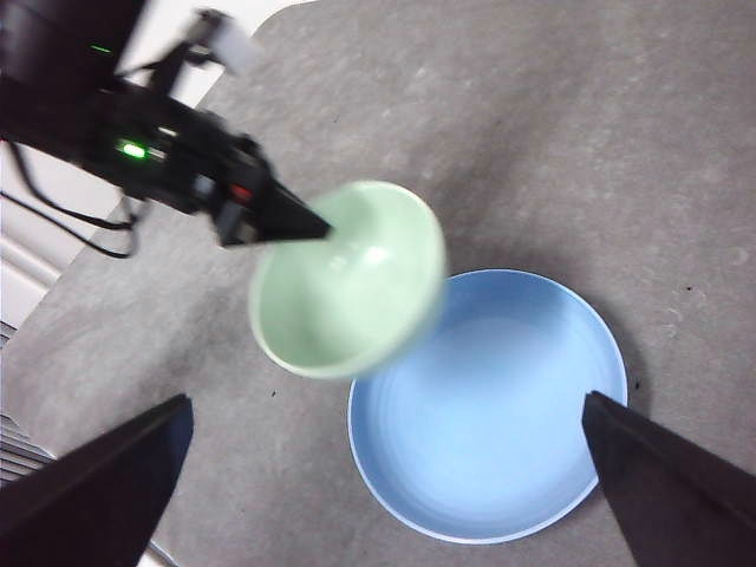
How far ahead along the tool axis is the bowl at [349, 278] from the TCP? 27.5 cm
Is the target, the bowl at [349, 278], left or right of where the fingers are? left
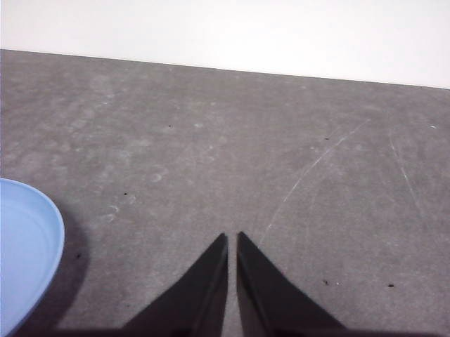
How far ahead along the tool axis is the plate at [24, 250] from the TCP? 10.4 cm
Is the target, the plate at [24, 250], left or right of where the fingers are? left
